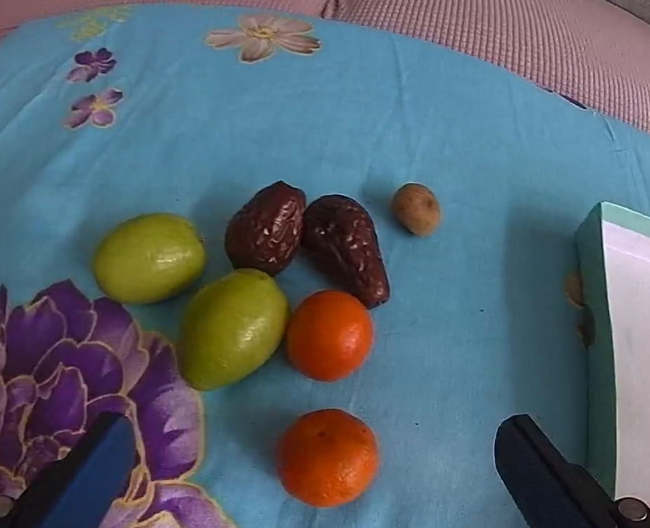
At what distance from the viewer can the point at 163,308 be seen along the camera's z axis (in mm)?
181

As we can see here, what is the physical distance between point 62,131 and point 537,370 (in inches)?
11.95

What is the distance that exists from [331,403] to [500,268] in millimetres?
111

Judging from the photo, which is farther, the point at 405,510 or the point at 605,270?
the point at 605,270

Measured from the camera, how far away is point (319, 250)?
188 mm

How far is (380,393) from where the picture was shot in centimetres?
16.9

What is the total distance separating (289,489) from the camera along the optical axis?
0.432ft

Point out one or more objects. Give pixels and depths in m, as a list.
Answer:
- orange (328, 456): 0.131 m
- small brown fruit (416, 208): 0.205 m
- green-rimmed white tray (602, 324): 0.171 m

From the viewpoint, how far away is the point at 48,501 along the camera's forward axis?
0.062m

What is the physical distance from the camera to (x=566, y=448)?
0.518 feet

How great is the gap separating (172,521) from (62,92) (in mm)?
285

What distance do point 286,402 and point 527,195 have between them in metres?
0.183

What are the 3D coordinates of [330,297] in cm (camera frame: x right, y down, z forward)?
(0.2, 1.3, 16.4)

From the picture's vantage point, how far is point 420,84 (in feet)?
0.929

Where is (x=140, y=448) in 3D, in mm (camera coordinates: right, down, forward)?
(-70, 70, 144)

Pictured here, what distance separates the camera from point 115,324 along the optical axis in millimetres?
174

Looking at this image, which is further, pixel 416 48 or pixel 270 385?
pixel 416 48
